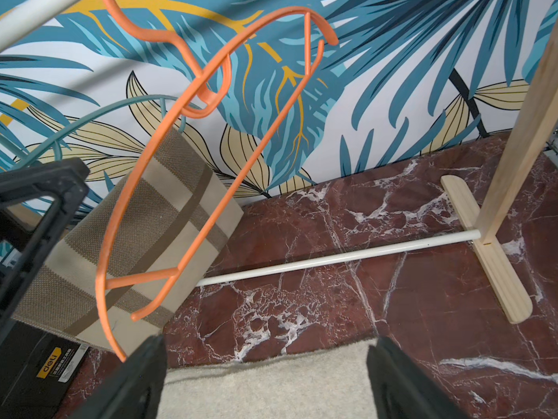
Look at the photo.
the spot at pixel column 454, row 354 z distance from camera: 0.369 m
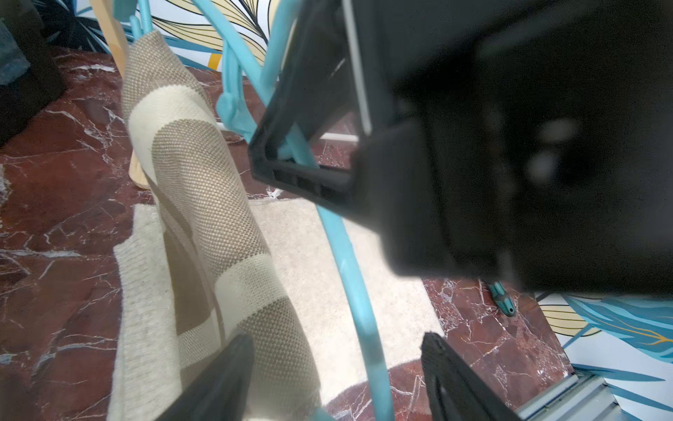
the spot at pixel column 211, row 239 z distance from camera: 0.155 m
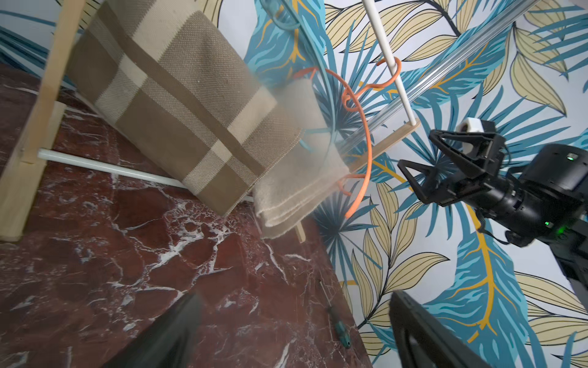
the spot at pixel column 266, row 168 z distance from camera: 0.315 m
